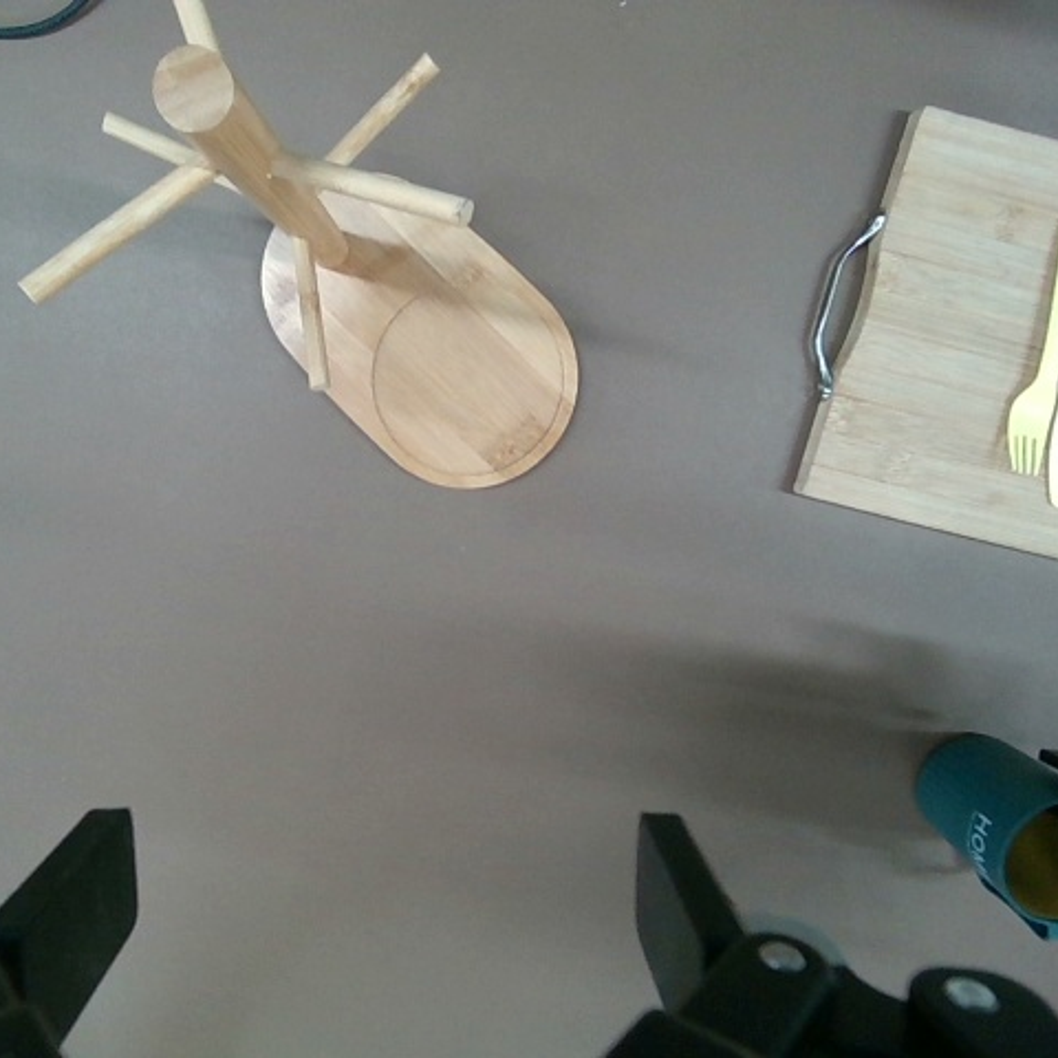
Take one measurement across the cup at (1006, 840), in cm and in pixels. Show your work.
Actual size ≈ 8.5 cm
Opposite edges: (984, 884), (1048, 763)
Size in the image = sqrt((1048 - 984)^2 + (884 - 763)^2) = 137 px
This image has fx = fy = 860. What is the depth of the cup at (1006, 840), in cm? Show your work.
Depth = focal length * actual size / size in the image = 860 * 8.5 / 137 = 53.4 cm
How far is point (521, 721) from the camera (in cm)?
58.3
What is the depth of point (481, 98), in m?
0.52
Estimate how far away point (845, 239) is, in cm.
52.7
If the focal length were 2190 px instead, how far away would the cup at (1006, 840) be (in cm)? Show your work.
Depth = focal length * actual size / size in the image = 2190 * 8.5 / 137 = 135.9 cm
